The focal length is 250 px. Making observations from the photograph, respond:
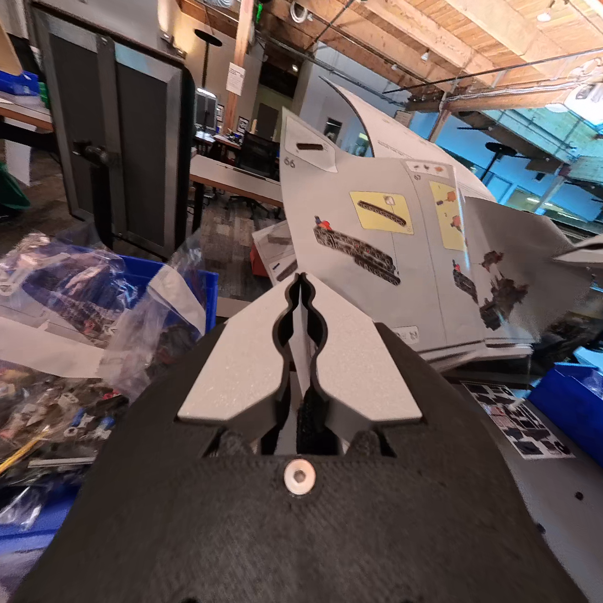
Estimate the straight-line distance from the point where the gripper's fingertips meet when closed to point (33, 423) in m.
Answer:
0.248

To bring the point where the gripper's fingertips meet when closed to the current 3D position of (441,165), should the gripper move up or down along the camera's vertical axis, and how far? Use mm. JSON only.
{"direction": "up", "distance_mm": 126}

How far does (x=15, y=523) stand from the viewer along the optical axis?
184mm

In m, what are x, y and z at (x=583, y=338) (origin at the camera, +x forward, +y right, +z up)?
(0.630, 0.701, -0.093)

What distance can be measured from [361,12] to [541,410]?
6.941 m

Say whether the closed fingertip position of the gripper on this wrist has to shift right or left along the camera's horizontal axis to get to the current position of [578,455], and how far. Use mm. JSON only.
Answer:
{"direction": "right", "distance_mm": 523}

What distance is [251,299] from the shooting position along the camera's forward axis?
1905 mm

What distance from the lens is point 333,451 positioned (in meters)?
0.305

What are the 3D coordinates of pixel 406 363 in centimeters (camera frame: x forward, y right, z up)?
(7.9, 3.3, -1.9)

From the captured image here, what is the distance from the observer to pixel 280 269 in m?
0.208

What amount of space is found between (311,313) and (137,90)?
1.572 feet

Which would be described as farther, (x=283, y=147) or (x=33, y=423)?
(x=33, y=423)

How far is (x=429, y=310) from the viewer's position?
0.204 metres

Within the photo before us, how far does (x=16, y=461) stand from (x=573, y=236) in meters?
5.491

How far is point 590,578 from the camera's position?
299mm

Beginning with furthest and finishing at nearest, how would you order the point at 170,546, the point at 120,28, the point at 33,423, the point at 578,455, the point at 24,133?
the point at 120,28
the point at 24,133
the point at 578,455
the point at 33,423
the point at 170,546

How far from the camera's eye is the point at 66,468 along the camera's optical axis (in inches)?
7.83

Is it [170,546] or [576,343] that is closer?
[170,546]

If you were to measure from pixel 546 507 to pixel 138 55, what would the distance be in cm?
85.2

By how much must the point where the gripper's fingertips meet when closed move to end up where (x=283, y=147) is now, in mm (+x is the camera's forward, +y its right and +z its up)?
(25, -13, 92)

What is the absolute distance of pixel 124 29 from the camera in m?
4.943

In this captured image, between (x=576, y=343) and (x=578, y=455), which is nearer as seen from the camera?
(x=578, y=455)

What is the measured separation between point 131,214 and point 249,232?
274.6 cm

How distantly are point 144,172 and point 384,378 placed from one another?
1.698 feet

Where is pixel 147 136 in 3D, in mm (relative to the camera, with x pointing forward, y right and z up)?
(398, -243, 260)

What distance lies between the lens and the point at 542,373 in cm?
69.1

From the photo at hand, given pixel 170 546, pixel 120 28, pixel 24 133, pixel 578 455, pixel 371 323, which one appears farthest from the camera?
pixel 120 28
